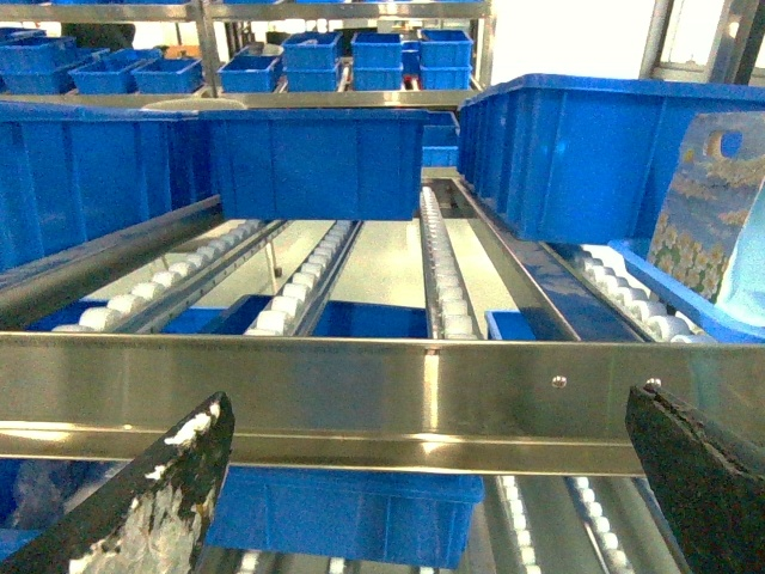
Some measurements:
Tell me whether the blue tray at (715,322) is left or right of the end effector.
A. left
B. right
B
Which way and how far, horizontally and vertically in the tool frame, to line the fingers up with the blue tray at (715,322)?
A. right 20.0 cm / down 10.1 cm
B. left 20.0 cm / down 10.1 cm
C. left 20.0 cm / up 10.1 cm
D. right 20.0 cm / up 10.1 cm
A
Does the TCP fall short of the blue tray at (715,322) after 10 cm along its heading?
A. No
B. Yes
B
